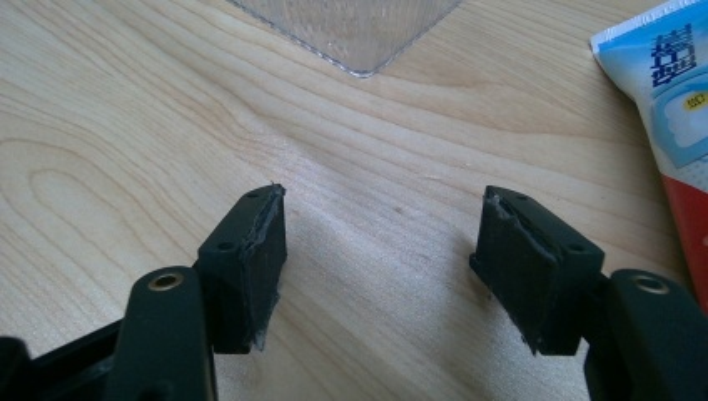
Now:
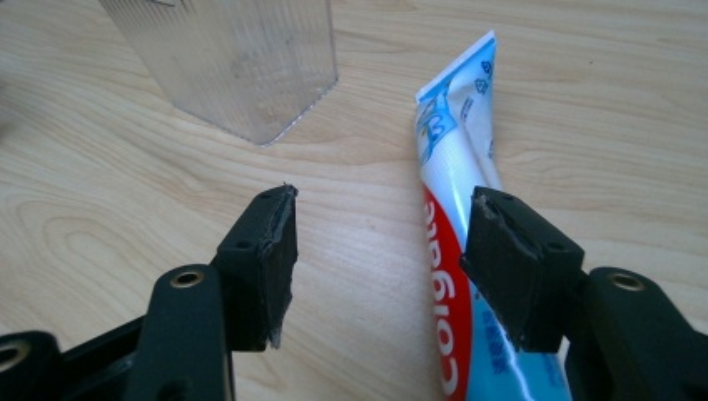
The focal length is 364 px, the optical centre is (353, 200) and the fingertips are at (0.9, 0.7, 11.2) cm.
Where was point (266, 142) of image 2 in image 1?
[363, 71]
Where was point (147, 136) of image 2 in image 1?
[169, 29]
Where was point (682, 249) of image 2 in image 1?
out of view
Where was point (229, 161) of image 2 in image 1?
[305, 91]
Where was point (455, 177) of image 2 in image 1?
out of view
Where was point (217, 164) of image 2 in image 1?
[286, 93]
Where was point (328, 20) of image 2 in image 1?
out of view
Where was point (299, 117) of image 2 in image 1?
[413, 41]
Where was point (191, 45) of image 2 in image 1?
out of view
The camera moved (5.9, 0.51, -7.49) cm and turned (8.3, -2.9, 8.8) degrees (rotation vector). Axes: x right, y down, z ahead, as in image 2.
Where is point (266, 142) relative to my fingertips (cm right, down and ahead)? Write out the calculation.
In image 1: (363, 71)
Lens distortion: small
Corrected for the turn = (363, 71) rotated by (-8.3, 2.9, -8.8) degrees = (366, 126)
Disparity in x = 366 - 266 = 100 px
Pixels from centre = 366 - 353 = 13 px
Depth = (focal length * move right - pixels from centre * move ahead) / disparity = (364 * 5.9 - 13 * (-7.49)) / 100 = (2147.6 - (-97.37)) / 100 = 2244.97 / 100 = 22.4 cm
Right of the camera = (x - centre x) * depth / focal length = (266 - 353) * 22.4 / 364 = -5.4 cm
Down from the camera = (y - centre y) * depth / focal length = (142 - 200) * 22.4 / 364 = -3.6 cm
From the fingertips = (right, down, depth) - fingertips = (-5.4, -3.6, 22.4) - (0.9, 0.7, 11.2) = (-6.3, -4.3, 11.2) cm
Between the fingers? no
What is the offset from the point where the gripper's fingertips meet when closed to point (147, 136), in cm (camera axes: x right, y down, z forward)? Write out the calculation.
In image 1: (169, 29)
Lens distortion: small
Corrected for the turn = (169, 29) rotated by (-8.3, 2.9, -8.8) degrees = (182, 119)
Disparity in x = 182 - 147 = 35 px
Pixels from centre = 182 - 353 = -171 px
Depth = (focal length * move right - pixels from centre * move ahead) / disparity = (364 * 5.9 - (-171) * (-7.49)) / 35 = (2147.6 - 1280.79) / 35 = 866.81 / 35 = 24.8 cm
Right of the camera = (x - centre x) * depth / focal length = (147 - 353) * 24.8 / 364 = -14.0 cm
Down from the camera = (y - centre y) * depth / focal length = (136 - 200) * 24.8 / 364 = -4.4 cm
From the fingertips = (right, down, depth) - fingertips = (-14.0, -4.4, 24.8) - (0.9, 0.7, 11.2) = (-14.9, -5.1, 13.6) cm
Between the fingers? no
